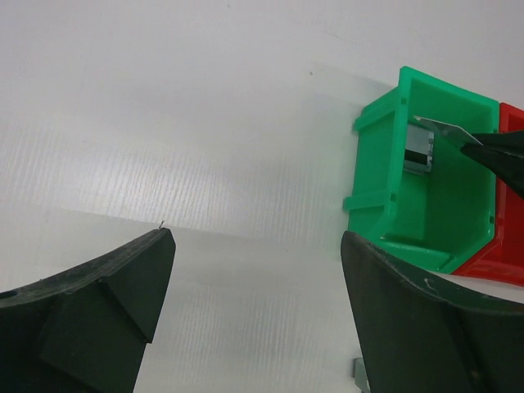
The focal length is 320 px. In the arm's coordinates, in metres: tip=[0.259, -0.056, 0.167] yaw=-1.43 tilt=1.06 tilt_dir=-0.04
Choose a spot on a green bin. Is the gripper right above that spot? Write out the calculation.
Green bin: pixel (378, 168)
Spot straight below the gripper: (212, 239)
Offset right in the image: about 0.148 m
Offset up in the image: about 0.067 m
Image right, in the arm's axes = (cos(yaw), sin(yaw)) = (cos(-1.43), sin(-1.43)) = (0.140, -0.990)
Image up, in the arm's axes = (-sin(yaw), cos(yaw)) = (0.990, 0.140)
Move = offset right * image right + offset up * image up = 0.148 * (0.140, -0.990) + 0.067 * (0.990, 0.140) = (0.087, -0.137) m
Goal = tip + move = (0.259, -0.056) + (0.087, -0.137) = (0.346, -0.193) m
Distance to move = sqrt(0.087^2 + (-0.137)^2) = 0.162 m
Lined up (within 0.02 m)? 0.162 >= 0.02, so no
